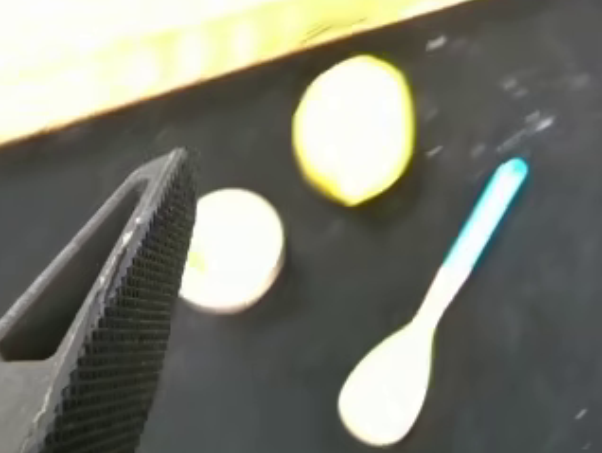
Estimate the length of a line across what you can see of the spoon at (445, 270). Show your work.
True size ≈ 18.0 cm
Edges: (360, 440), (496, 169)
Apparent size = sqrt((496 - 360)^2 + (440 - 169)^2) = 303 px
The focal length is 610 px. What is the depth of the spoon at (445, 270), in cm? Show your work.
Distance from the camera = focal length * true size / apparent size = 610 * 18.0 / 303 = 36.2 cm
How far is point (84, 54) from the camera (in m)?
0.320
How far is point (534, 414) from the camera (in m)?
0.341
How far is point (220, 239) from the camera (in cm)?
32.3
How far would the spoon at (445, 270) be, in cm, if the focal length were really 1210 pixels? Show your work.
Distance from the camera = focal length * true size / apparent size = 1210 * 18.0 / 303 = 71.9 cm
